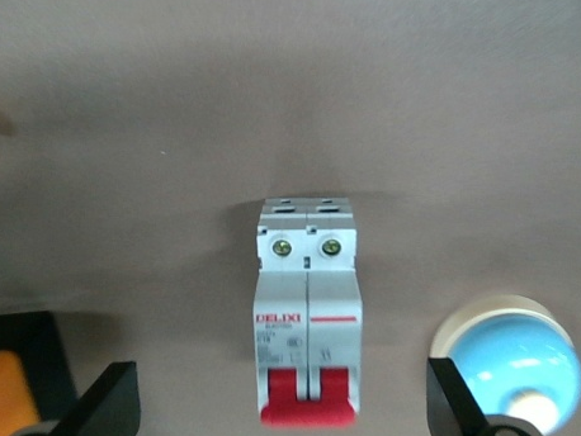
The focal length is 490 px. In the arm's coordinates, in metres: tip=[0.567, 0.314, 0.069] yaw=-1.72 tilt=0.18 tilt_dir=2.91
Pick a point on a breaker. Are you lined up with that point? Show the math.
Breaker: at (308, 314)
Where the gripper would land: (284, 352)
Error right in the image ≈ 0.009 m
Error up in the image ≈ 0.015 m
Image right, in the arm's axes = (cos(yaw), sin(yaw)) = (cos(-1.72), sin(-1.72)) = (-0.149, -0.989)
Image up, in the arm's axes = (-sin(yaw), cos(yaw)) = (0.989, -0.149)
Move = error right · image right + error up · image up = 0.009 · (-0.149, -0.989) + 0.015 · (0.989, -0.149) = (0.013, -0.011) m
Goal = tip + move = (0.567, 0.314) + (0.013, -0.011) = (0.580, 0.303) m
Length of the move = √(0.013² + (-0.011)²) = 0.017 m
Lined up (within 0.02 m)? 0.017 < 0.02, so yes
